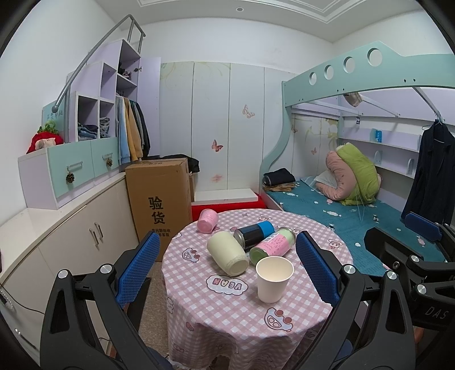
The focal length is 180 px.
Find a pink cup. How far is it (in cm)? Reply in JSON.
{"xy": [207, 221], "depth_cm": 56.3}
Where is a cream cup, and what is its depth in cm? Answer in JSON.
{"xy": [227, 253], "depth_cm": 37.8}
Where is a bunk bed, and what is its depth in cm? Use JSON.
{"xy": [341, 216], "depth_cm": 118.0}
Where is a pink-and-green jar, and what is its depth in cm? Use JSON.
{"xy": [271, 243], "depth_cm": 40.5}
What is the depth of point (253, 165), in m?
1.970
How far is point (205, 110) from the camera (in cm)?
172.7
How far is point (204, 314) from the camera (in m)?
0.269
